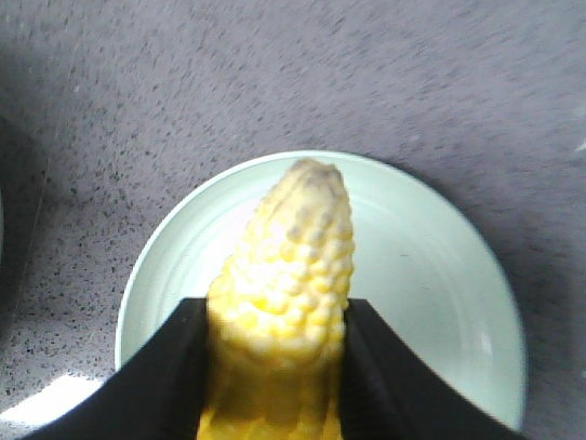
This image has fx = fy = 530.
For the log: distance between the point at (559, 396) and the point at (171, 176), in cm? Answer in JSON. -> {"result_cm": 23.9}
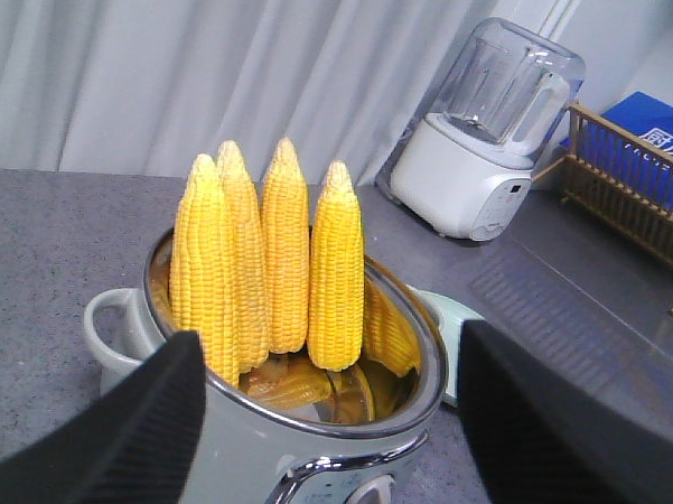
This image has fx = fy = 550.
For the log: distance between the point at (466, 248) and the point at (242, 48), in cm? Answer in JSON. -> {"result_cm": 55.4}
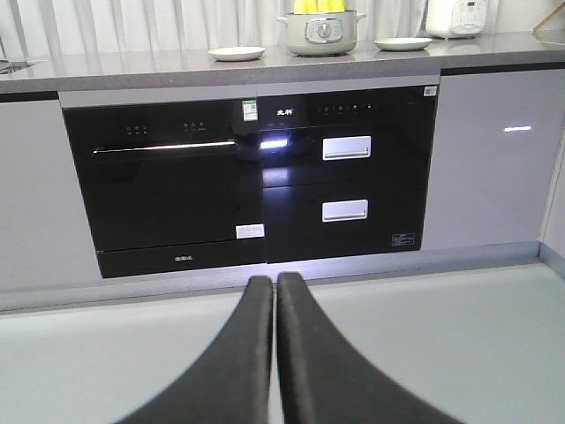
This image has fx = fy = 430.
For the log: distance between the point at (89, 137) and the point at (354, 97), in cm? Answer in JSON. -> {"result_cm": 83.7}
